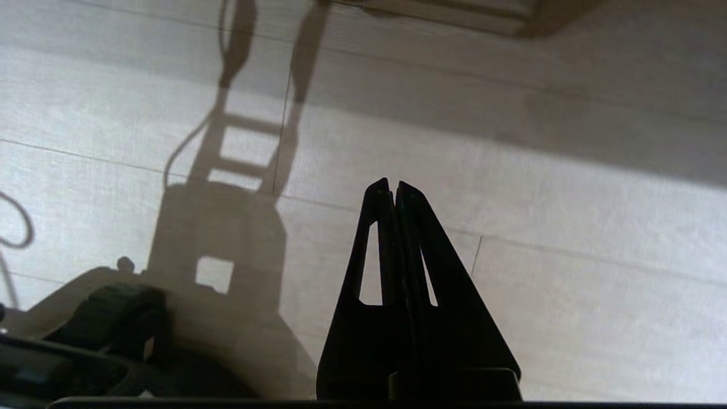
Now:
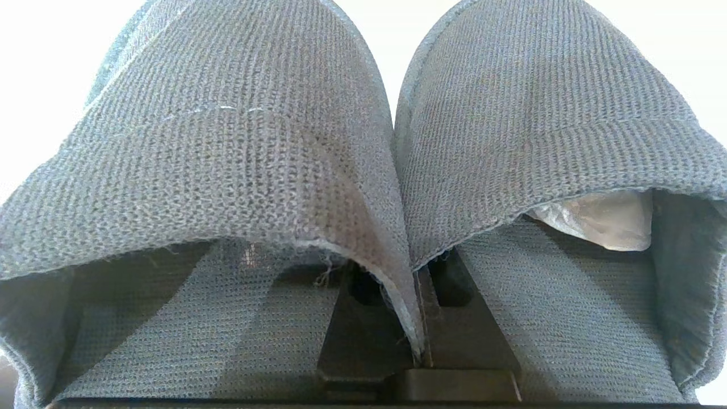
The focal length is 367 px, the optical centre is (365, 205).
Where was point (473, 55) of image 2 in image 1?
out of view
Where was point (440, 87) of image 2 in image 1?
out of view
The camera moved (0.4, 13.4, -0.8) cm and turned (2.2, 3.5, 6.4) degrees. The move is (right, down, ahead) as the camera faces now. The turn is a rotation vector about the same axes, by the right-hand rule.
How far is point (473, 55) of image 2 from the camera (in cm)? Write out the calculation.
Same point in image 1: out of view, so can't triangulate
Depth by eye ≈ 12.0 cm
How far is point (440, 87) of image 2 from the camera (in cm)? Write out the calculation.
Same point in image 1: out of view, so can't triangulate
Depth by eye ≈ 12.2 cm
